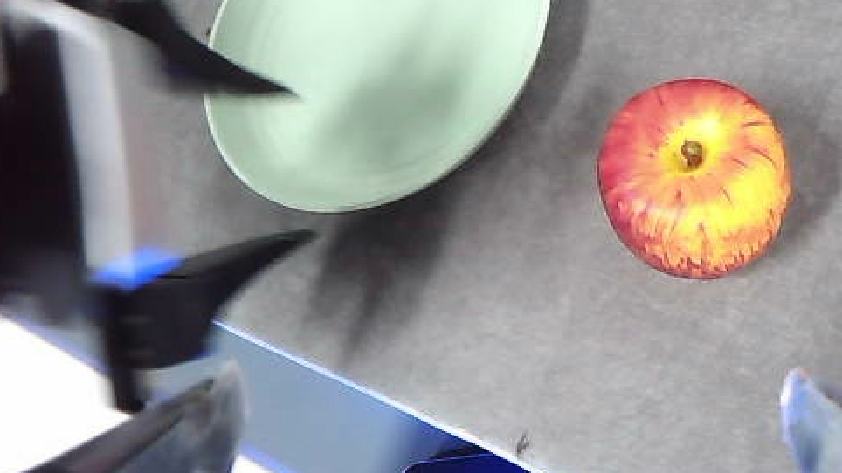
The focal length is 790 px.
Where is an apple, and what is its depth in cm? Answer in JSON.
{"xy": [694, 171], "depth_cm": 27.5}
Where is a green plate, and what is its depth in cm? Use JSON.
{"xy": [392, 2], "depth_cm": 43.4}
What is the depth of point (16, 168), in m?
0.243
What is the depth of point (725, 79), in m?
0.350
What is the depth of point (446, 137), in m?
0.396
